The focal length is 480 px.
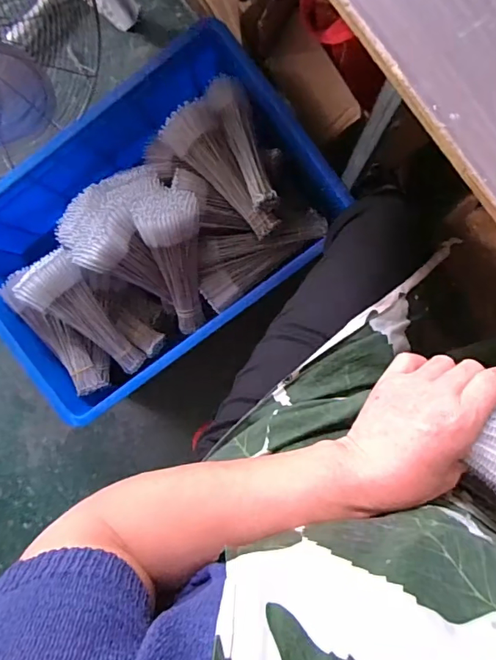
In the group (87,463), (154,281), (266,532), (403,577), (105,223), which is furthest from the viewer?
(87,463)

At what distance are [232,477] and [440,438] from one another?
0.14m

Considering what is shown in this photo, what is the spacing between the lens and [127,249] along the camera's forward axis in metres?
0.75

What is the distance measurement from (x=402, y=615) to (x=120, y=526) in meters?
0.17

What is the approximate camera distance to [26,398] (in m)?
1.09

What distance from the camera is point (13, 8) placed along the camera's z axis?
858 mm

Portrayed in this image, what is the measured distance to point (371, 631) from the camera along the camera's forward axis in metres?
0.20

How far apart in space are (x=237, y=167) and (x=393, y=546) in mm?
655

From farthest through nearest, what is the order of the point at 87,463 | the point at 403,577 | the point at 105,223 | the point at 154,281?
the point at 87,463 → the point at 154,281 → the point at 105,223 → the point at 403,577

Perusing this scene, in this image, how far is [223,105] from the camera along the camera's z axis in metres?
0.78

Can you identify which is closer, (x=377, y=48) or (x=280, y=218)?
(x=377, y=48)

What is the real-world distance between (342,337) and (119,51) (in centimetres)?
88.5

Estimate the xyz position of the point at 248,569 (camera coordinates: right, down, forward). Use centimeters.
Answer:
(0.0, 11.3, 22.5)

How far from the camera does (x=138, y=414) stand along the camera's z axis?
1.09 meters

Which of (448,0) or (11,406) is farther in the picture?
(11,406)

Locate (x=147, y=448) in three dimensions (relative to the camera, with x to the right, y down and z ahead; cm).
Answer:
(-23.5, 27.7, 111.9)

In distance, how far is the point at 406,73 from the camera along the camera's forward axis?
33.3 cm

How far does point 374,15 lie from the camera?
33.1 cm

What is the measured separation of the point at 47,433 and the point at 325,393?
85.1 cm

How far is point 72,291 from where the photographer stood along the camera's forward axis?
79.4cm

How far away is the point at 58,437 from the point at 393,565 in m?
0.99

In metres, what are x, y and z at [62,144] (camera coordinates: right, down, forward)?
(-0.308, -0.308, 0.794)
